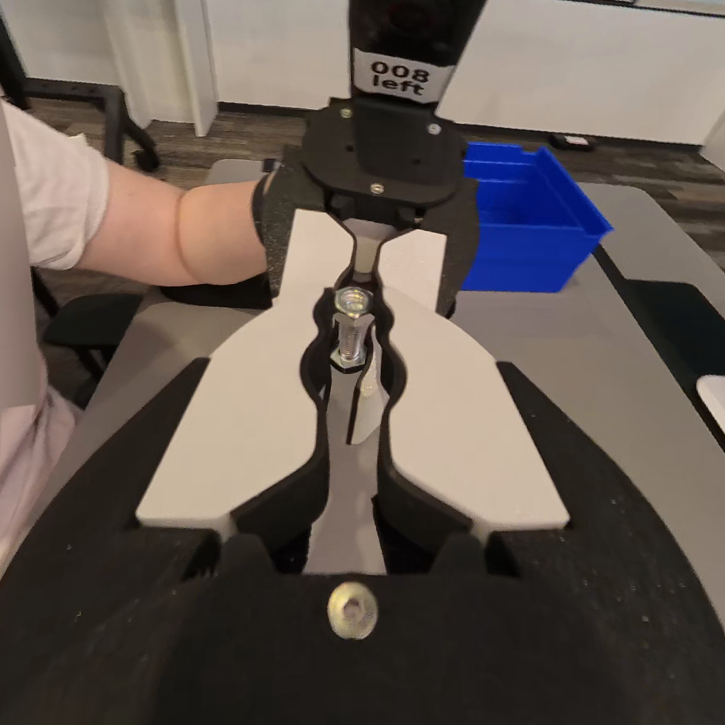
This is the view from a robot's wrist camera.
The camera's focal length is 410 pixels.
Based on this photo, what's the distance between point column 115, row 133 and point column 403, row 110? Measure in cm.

171.9 centimetres

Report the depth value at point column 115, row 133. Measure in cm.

142.7 centimetres

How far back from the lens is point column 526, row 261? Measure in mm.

468 millimetres

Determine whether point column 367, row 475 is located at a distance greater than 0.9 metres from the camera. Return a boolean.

False

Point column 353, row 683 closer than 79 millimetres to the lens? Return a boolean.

True

